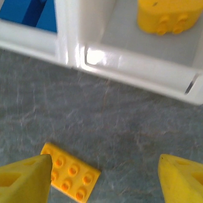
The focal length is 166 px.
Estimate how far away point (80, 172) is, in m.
0.157
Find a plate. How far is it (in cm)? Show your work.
Pixel: (71, 175)
Edges: (56, 188), (74, 157)
Size in the image = √((74 − 56)² + (188 − 157)²) = 36 px
Real size ≈ 3.4 cm
Depth = focal length × real size ÷ size in the image = 166 × 3.4 ÷ 36 = 15.7 cm
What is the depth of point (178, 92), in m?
0.129
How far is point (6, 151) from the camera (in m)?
0.185
